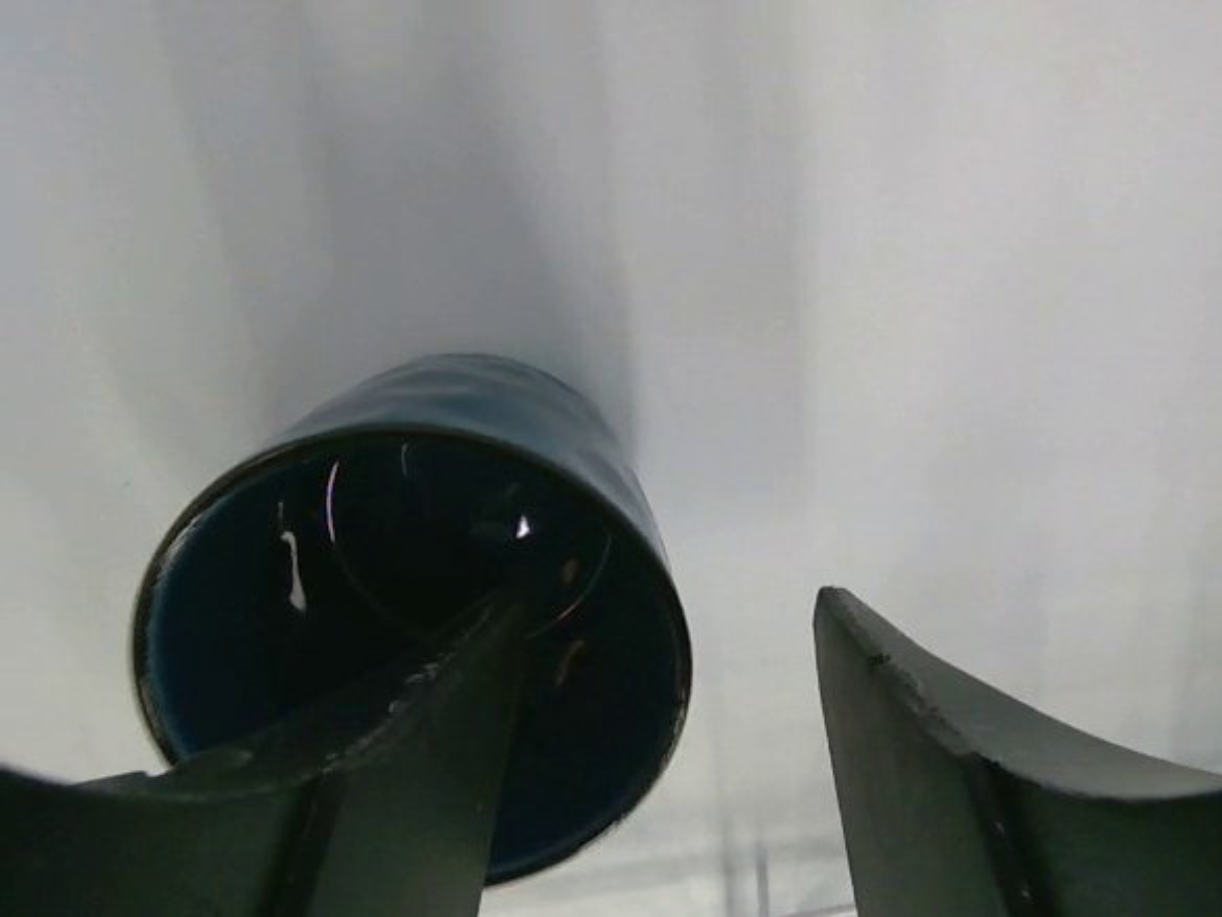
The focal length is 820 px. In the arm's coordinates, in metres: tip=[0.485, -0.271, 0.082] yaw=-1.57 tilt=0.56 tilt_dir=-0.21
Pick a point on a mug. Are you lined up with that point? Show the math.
Mug: pixel (317, 566)
Spot straight below the gripper: (636, 495)
Offset right in the picture: about -0.074 m
Offset up in the picture: about -0.006 m
Picture right, in the arm's axes = (cos(yaw), sin(yaw)) = (cos(-1.57), sin(-1.57)) = (0.001, -1.000)
Picture up, in the arm's axes = (-sin(yaw), cos(yaw)) = (1.000, 0.001)
Move = offset right * picture right + offset up * picture up = -0.074 * (0.001, -1.000) + (-0.006) * (1.000, 0.001) = (-0.006, 0.074) m
Target = tip + move = (0.485, -0.271) + (-0.006, 0.074) = (0.479, -0.197) m
Distance to move = sqrt((-0.006)^2 + 0.074^2) = 0.074 m
Lined up (within 0.02 m)? 0.074 >= 0.02, so no
